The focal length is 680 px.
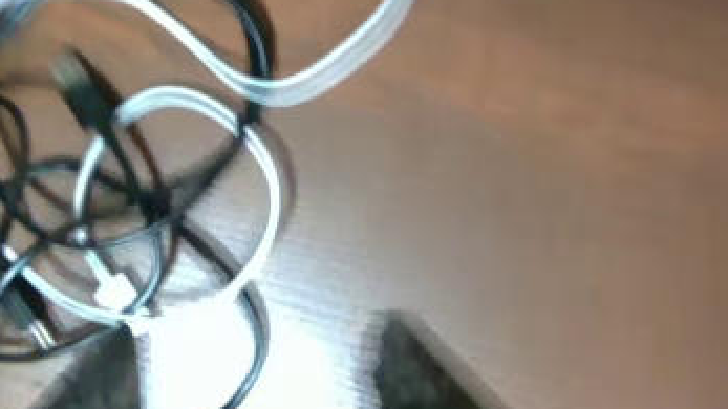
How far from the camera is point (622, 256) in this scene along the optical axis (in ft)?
0.889

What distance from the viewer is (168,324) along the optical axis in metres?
0.283

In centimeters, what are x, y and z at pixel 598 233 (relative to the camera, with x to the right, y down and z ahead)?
(8.4, 1.0, 27.0)

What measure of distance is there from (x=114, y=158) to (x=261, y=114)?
6.5 centimetres

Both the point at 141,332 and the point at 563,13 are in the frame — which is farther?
the point at 141,332

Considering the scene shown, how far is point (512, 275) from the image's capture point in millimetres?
274

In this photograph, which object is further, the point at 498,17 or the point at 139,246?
the point at 139,246

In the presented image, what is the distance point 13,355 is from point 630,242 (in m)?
0.257

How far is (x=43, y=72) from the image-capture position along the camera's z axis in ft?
0.880

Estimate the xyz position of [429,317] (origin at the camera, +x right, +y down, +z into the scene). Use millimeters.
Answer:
(24, 43, 278)

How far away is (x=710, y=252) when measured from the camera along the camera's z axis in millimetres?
270

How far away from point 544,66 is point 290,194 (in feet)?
0.349

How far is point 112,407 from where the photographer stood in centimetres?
7.0

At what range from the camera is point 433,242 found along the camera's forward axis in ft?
0.896

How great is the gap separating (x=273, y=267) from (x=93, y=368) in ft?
0.666

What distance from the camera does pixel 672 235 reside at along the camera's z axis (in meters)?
0.269

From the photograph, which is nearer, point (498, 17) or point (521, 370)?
point (498, 17)

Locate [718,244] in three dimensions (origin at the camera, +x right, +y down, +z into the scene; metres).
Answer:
(0.124, 0.013, 0.269)

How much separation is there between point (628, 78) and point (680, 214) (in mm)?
52

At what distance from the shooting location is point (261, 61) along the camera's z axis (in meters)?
0.261

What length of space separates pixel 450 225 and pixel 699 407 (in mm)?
110
